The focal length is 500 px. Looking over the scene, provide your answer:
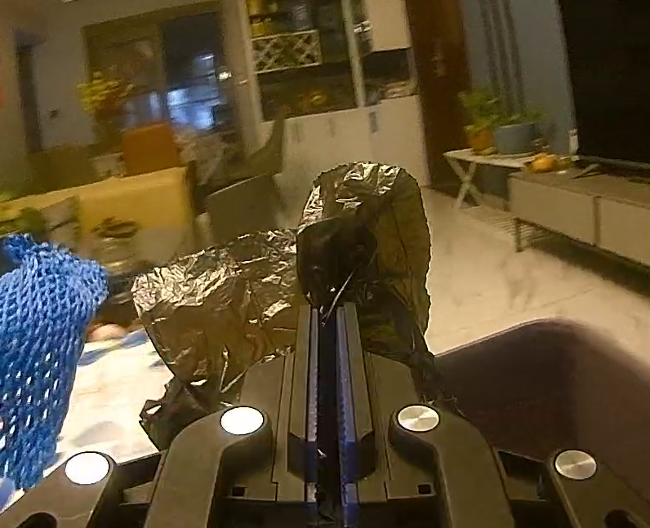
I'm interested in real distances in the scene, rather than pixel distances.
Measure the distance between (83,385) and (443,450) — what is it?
0.483 meters

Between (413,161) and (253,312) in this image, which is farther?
(413,161)

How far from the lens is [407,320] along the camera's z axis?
5.19 inches

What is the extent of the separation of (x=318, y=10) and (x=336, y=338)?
524.0 centimetres

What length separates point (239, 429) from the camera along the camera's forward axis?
3.23 inches

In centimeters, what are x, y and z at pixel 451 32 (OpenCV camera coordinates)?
(97.0, -174.4, 347.1)

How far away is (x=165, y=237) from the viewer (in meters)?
1.855

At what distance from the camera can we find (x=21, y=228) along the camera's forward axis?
25.31 inches

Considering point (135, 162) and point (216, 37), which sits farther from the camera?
point (216, 37)

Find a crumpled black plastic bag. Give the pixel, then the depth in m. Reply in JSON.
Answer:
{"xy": [263, 294], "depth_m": 0.144}

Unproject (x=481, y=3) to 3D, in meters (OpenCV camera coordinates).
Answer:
(1.008, -1.634, 2.800)

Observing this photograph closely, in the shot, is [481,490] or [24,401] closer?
[481,490]

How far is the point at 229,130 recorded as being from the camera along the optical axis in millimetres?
4885

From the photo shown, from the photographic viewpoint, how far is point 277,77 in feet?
15.799

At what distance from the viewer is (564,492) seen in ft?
0.214

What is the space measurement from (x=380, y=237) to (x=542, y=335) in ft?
0.885

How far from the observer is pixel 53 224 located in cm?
204.1

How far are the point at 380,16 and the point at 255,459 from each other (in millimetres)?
4726
